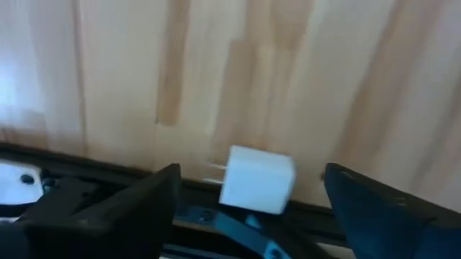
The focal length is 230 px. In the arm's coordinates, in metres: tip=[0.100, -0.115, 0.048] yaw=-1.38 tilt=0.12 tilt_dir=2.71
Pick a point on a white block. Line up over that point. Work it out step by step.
White block: at (260, 176)
Going straight down, the gripper lands at: (253, 123)
Offset right in the picture ~ 0.006 m
Offset up in the picture ~ -0.029 m
Picture right, in the arm's axes = (cos(yaw), sin(yaw)) = (cos(-1.38), sin(-1.38)) = (0.190, -0.982)
Picture up, in the arm's axes = (-sin(yaw), cos(yaw)) = (0.982, 0.190)
Move = offset right * picture right + offset up * picture up = 0.006 * (0.190, -0.982) + (-0.029) * (0.982, 0.190) = (-0.027, -0.011) m
Target = tip + move = (0.100, -0.115) + (-0.027, -0.011) = (0.073, -0.126) m
Distance to move = sqrt((-0.027)**2 + (-0.011)**2) = 0.029 m
Already lined up (within 0.02 m)? 0.029 >= 0.02, so no
